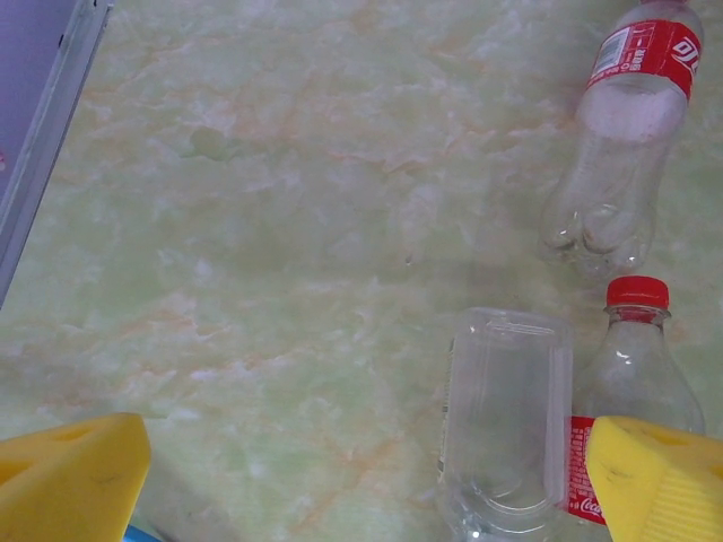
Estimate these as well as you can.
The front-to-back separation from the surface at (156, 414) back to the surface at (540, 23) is 9.0 cm.
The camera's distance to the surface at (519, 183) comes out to 31.2 cm.
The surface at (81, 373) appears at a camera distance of 27.8 cm.
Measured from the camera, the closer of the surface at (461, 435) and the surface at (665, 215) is the surface at (461, 435).
